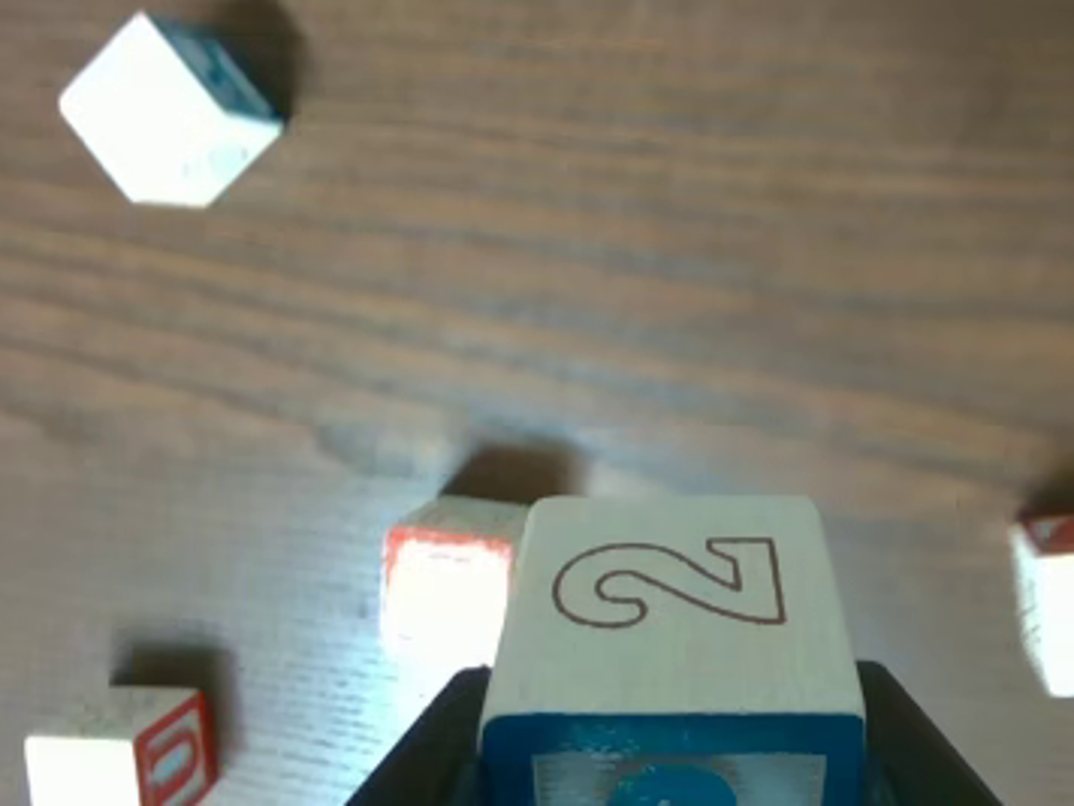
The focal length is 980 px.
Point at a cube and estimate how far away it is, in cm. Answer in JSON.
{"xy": [674, 704], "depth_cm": 7.4}
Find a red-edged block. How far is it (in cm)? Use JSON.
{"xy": [125, 753], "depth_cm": 23.9}
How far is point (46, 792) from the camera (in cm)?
24.2
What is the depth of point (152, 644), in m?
0.269
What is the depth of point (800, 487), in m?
0.235
